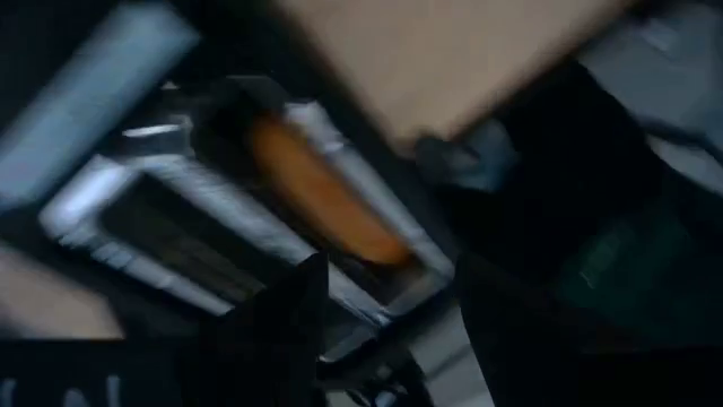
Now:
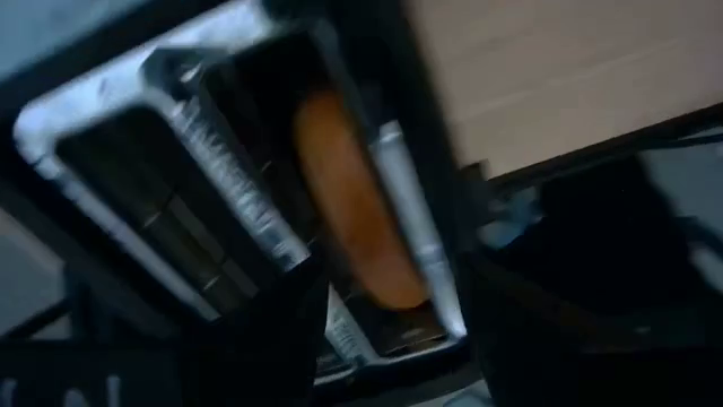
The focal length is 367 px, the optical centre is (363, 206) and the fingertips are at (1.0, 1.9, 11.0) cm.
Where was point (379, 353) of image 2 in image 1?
[382, 304]
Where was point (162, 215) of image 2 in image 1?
[187, 256]
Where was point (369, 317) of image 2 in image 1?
[362, 278]
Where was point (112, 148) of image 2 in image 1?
[135, 213]
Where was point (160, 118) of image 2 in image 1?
[158, 180]
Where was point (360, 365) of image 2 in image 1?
[369, 317]
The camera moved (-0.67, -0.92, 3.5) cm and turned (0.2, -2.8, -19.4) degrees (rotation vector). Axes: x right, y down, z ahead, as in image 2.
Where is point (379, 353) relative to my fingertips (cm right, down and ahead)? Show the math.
Match in image 1: (382, 304)
Lens distortion: small
Corrected for the turn = (382, 304) rotated by (-0.2, 2.8, 19.4) degrees = (366, 309)
Disparity in y = 309 - 353 = -44 px
Pixels from centre = 309 - 206 = 103 px
Depth = (focal length * move down - pixels from centre * move ahead) / disparity = (367 * (-0.92) - 103 * 3.5) / (-44) = (-337.64 - 360.5) / (-44) = -698.14 / (-44) = 15.9 cm
Right of the camera = (x - centre x) * depth / focal length = (379 - 363) * 15.9 / 367 = 0.7 cm
Down from the camera = (y - centre y) * depth / focal length = (353 - 206) * 15.9 / 367 = 6.4 cm
Offset = (right, down, depth) - fingertips = (0.7, 6.4, 15.9) - (1.0, 1.9, 11.0) = (-0.3, 4.5, 4.9) cm
Between the fingers? no
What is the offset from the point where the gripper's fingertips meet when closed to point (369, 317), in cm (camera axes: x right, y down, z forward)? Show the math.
Match in image 1: (362, 278)
Lens distortion: small
Corrected for the turn = (362, 278) rotated by (-0.2, 2.8, 19.4) degrees = (356, 278)
Disparity in y = 278 - 317 = -39 px
Pixels from centre = 278 - 206 = 72 px
Depth = (focal length * move down - pixels from centre * move ahead) / disparity = (367 * (-0.92) - 72 * 3.5) / (-39) = (-337.64 - 252) / (-39) = -589.64 / (-39) = 15.1 cm
Right of the camera = (x - centre x) * depth / focal length = (369 - 363) * 15.1 / 367 = 0.2 cm
Down from the camera = (y - centre y) * depth / focal length = (317 - 206) * 15.1 / 367 = 4.6 cm
Offset = (right, down, depth) - fingertips = (0.2, 4.6, 15.1) - (1.0, 1.9, 11.0) = (-0.8, 2.7, 4.1) cm
Between the fingers? no
